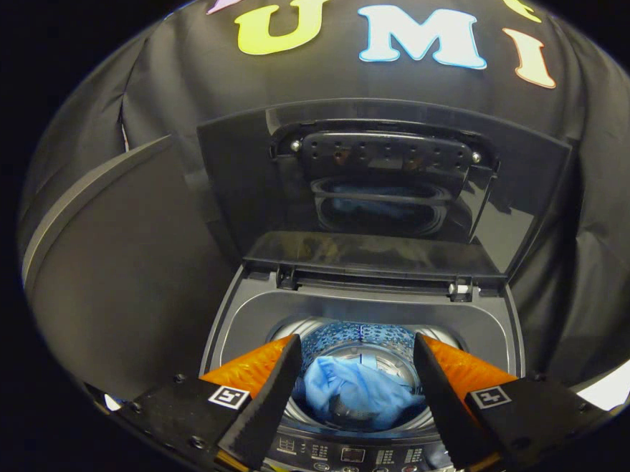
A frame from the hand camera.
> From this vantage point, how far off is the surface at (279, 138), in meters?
0.206
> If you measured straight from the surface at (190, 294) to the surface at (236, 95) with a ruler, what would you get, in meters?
0.701
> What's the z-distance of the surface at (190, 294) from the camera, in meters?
0.270
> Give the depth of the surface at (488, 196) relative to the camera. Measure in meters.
0.185
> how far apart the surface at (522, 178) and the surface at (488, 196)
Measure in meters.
0.046
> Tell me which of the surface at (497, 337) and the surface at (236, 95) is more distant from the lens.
surface at (236, 95)
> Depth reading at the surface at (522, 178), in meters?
0.158
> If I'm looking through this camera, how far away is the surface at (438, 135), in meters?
0.166
